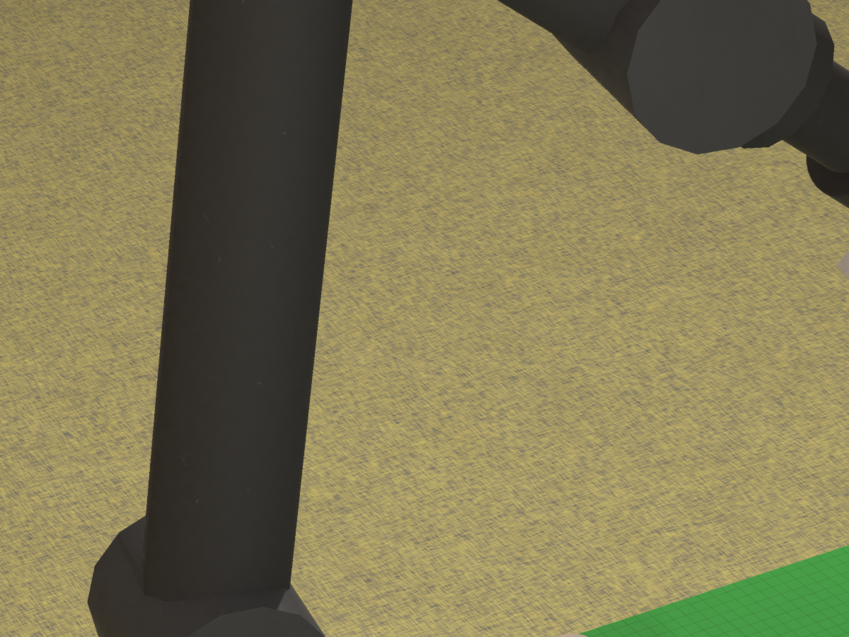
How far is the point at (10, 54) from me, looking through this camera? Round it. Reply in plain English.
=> The point at (10, 54) sits about 4.6 metres away.
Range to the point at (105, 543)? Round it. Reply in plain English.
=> About 3.5 metres.
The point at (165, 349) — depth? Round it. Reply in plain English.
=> It's roughly 1.7 metres from the lens.
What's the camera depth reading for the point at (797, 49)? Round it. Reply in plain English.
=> Approximately 1.6 metres.
